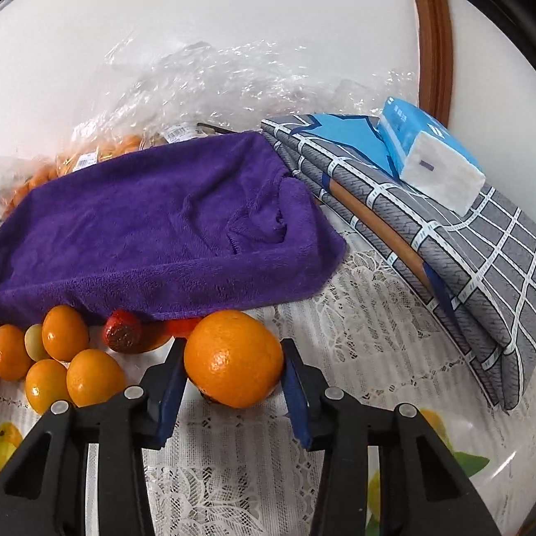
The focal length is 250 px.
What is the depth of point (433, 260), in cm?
11.1
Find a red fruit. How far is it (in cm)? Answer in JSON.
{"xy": [124, 334], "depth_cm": 12.5}
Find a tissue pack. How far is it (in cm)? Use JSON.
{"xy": [431, 161], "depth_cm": 14.8}
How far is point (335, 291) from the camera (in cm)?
14.5
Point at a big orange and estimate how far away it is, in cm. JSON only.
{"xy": [233, 359], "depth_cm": 9.1}
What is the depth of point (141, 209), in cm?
22.3
